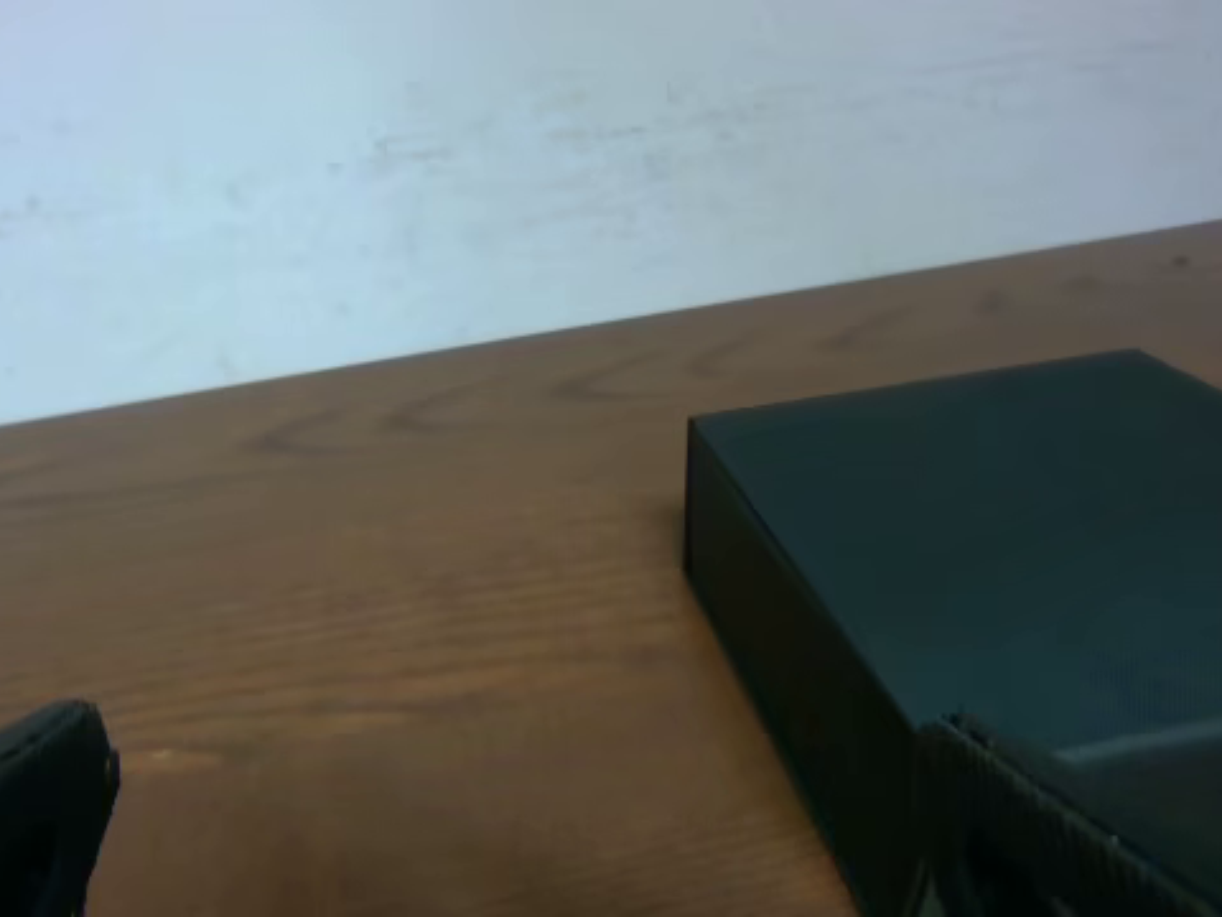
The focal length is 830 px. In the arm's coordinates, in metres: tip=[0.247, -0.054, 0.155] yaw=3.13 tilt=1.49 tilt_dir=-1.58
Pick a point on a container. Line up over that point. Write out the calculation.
Container: at (1019, 574)
Going straight down, the gripper lands: below the picture
Error right in the picture ≈ 0.140 m
Error up in the picture ≈ 0.122 m
Picture right, in the arm's axes = (cos(yaw), sin(yaw)) = (cos(3.13), sin(3.13)) = (-1.000, 0.012)
Picture up, in the arm's axes = (-sin(yaw), cos(yaw)) = (-0.012, -1.000)
Move = error right × picture right + error up × picture up = 0.140 × (-1.000, 0.012) + 0.122 × (-0.012, -1.000) = (-0.141, -0.120) m
Target = tip + move = (0.247, -0.054) + (-0.141, -0.120) = (0.106, -0.174) m
Distance to move = √((-0.141)² + (-0.120)²) = 0.185 m
Lined up already (within 0.02 m)? 0.185 ≥ 0.02, so no
